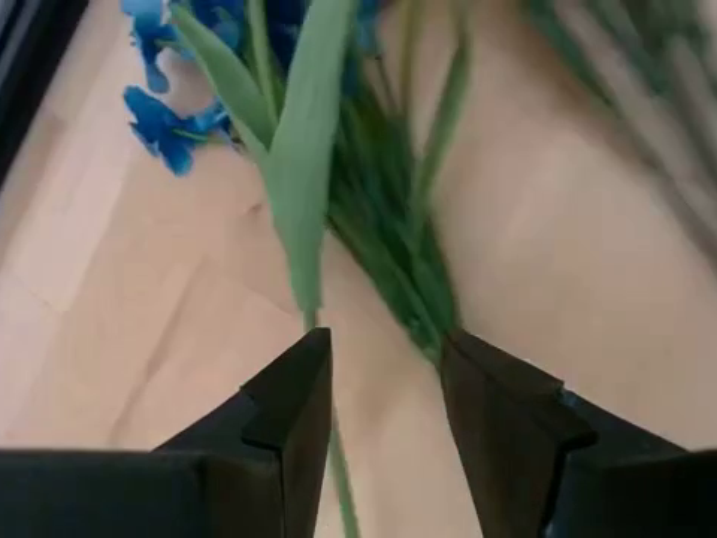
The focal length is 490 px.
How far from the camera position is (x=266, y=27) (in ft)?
0.502

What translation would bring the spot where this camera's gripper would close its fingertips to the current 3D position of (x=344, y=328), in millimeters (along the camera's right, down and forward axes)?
(-12, 1, 66)

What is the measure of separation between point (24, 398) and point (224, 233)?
0.416 feet

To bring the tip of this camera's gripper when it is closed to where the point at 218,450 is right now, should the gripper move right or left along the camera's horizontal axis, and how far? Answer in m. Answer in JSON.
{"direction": "left", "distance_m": 0.023}

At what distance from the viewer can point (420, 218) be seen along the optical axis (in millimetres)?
163

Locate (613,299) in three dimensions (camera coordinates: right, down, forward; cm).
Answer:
(8.0, 1.0, 15.3)

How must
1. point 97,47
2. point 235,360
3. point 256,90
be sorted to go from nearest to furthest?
point 256,90 → point 235,360 → point 97,47

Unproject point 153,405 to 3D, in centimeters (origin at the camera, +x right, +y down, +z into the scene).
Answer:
(-8.5, 5.7, 19.6)

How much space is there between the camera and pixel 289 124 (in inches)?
5.47

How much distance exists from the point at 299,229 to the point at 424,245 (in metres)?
0.044

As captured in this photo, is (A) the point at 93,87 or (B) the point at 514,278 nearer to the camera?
(B) the point at 514,278

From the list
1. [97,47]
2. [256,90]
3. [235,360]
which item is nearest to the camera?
[256,90]

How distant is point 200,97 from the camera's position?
19.7cm

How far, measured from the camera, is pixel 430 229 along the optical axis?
0.166m

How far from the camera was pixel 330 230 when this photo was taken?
173 millimetres

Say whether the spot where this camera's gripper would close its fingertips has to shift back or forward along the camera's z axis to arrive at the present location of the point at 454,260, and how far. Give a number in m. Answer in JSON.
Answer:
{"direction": "forward", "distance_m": 0.057}

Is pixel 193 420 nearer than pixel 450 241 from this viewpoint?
No

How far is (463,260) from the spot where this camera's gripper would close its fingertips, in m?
0.067

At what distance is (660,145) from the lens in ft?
0.496

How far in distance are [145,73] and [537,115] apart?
0.147 meters

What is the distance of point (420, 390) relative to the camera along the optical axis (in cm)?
16.8

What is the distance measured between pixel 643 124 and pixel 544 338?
0.073 meters

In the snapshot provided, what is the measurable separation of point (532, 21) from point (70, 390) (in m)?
0.234

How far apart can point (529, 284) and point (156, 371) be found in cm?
14.9

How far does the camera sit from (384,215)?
6.37 inches

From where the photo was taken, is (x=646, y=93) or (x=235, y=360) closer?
(x=646, y=93)

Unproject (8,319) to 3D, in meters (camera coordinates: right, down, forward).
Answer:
(-0.165, 0.024, 0.220)
